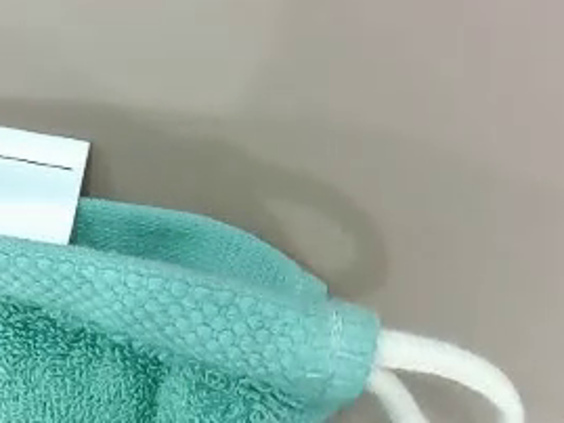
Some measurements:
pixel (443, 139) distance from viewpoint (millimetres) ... 139
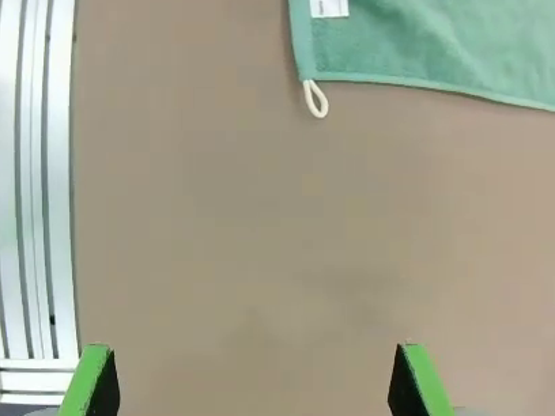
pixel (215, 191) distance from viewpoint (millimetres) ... 390
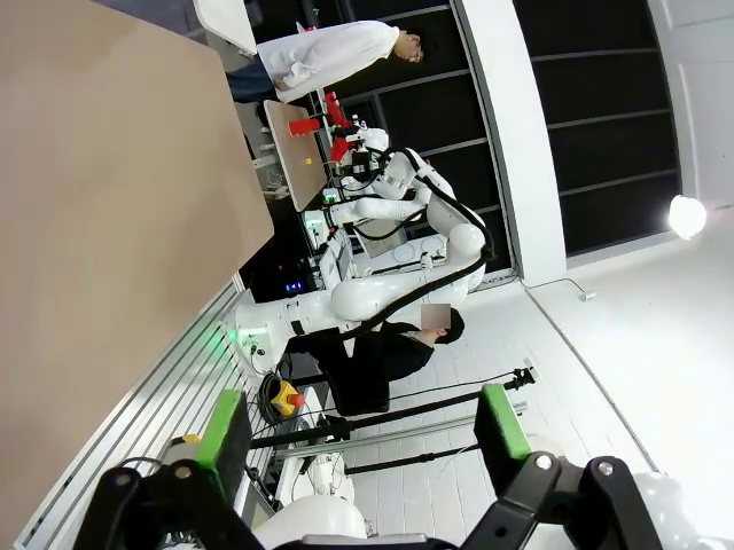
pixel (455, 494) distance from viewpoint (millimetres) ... 2363
